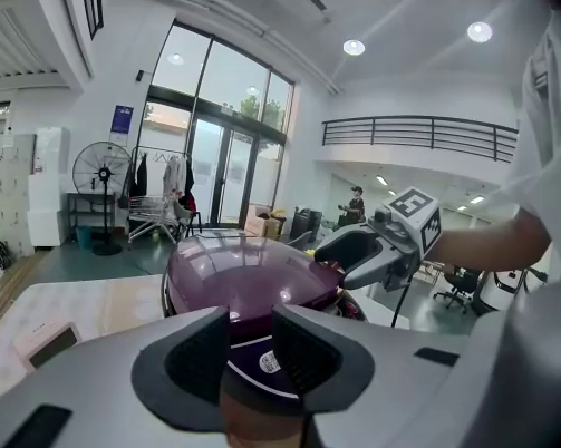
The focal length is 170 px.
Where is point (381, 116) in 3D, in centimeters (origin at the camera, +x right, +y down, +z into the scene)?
(279.4, -281.4, 385.1)

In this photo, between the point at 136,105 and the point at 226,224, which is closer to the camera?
the point at 136,105

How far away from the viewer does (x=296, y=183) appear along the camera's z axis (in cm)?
489.2

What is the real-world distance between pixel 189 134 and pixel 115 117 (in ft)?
4.508

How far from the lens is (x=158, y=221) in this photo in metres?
2.103

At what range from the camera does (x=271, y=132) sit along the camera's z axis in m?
4.132

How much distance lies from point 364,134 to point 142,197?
5449mm

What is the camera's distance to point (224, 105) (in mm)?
3091

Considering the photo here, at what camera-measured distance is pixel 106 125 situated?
151.3 centimetres

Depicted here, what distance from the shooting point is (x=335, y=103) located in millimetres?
4828

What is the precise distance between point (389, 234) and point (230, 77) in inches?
175.79

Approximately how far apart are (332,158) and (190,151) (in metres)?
3.989

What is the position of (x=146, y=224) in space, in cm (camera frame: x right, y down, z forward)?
(-202.1, 0.7, 207.4)

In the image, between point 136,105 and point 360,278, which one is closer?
point 360,278

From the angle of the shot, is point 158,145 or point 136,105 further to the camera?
point 158,145

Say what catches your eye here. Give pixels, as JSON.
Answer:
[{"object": "lid", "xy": [232, 273]}]

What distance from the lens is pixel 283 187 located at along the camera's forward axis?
15.086 ft

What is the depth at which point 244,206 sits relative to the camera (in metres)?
4.124
